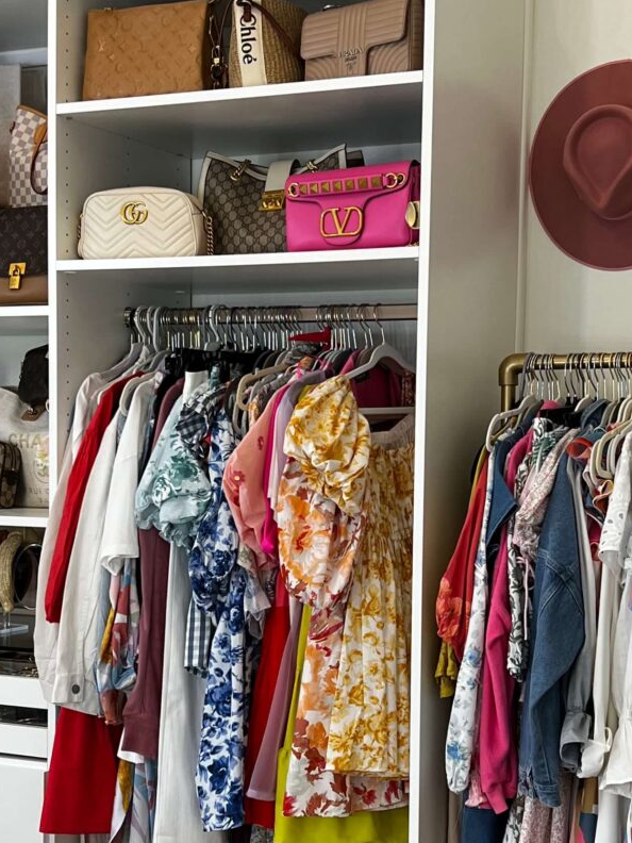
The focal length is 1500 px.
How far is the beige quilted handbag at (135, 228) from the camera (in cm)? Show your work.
Opposite edges: (78, 227), (207, 224)
Real span ≈ 23.6 cm
Span in pixels = √((207 - 78)² + (227 - 224)²) = 129 px
Distance from the camera = focal length · real span / span in pixels = 1500 · 23.6 / 129 = 274.4 cm
